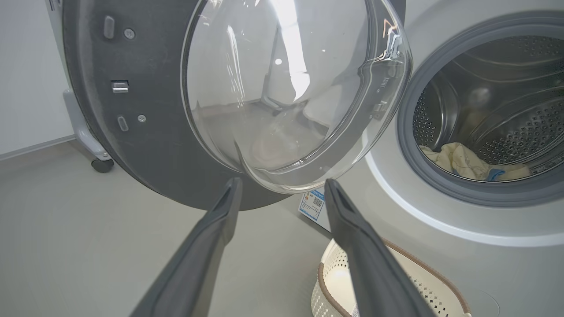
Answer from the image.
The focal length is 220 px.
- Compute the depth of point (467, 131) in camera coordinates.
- 66.4 centimeters
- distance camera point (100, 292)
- 45.2 centimeters
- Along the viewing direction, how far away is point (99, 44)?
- 15.5 centimeters
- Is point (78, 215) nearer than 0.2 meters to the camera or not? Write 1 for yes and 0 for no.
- 0
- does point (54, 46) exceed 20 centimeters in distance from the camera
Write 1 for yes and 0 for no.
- 1
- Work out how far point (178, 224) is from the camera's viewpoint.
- 63.8 centimeters
